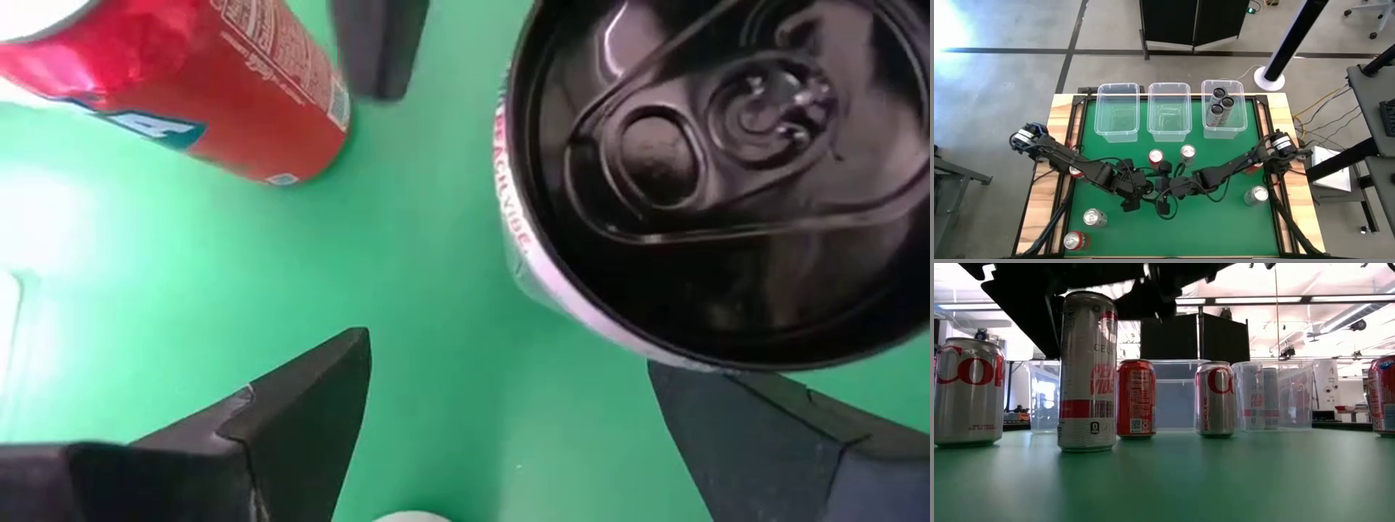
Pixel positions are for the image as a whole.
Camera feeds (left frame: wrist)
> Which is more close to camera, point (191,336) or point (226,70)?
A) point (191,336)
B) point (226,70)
B)
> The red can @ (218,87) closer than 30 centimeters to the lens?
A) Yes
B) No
A)
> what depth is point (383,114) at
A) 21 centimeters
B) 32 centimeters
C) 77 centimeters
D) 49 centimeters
A)
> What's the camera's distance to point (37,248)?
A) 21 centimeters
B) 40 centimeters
A)
